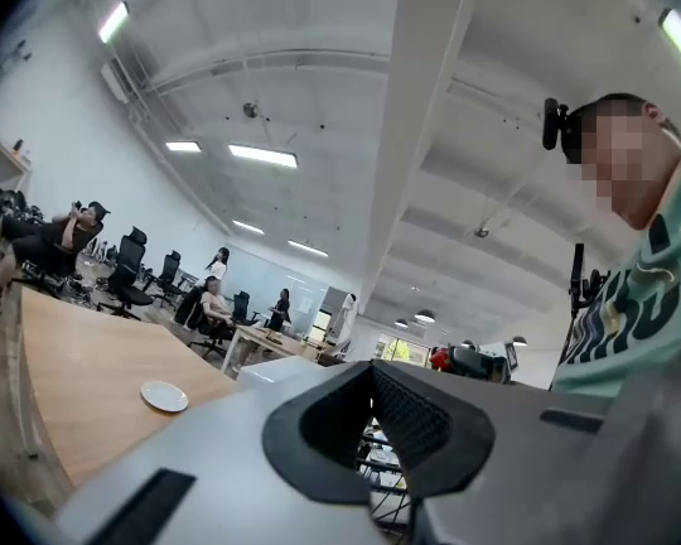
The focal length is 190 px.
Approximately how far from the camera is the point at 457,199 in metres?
2.669

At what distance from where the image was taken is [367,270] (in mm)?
3003

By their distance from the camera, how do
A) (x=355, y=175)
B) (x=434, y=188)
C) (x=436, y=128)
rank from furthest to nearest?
(x=355, y=175) → (x=434, y=188) → (x=436, y=128)

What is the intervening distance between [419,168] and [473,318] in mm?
6208

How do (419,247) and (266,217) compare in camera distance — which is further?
(266,217)

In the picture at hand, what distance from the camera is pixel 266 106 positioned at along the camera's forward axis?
7.795ft

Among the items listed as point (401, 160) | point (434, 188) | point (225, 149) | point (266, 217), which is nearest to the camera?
point (401, 160)

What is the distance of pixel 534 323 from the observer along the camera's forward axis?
4484mm

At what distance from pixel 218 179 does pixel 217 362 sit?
17.096 feet

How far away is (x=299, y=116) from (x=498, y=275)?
5.672 meters

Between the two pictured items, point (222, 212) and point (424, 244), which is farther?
point (222, 212)

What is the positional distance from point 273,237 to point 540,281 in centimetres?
814.3

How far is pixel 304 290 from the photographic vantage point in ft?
19.624

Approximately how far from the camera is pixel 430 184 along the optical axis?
104.64 inches

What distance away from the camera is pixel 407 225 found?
383.2 cm

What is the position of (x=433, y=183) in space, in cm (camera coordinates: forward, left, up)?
(261.3, -145.8, 142.9)

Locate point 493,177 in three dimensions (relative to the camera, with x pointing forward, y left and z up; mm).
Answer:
(1930, -2089, 1320)

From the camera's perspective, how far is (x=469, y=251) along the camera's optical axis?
3.696m

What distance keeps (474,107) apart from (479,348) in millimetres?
2185

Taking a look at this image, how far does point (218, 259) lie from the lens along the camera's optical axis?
3.343 meters

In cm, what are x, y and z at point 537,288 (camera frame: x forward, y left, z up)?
(354.9, -529.9, -51.9)

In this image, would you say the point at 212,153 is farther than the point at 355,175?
Yes

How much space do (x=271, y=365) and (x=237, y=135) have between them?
4509 mm
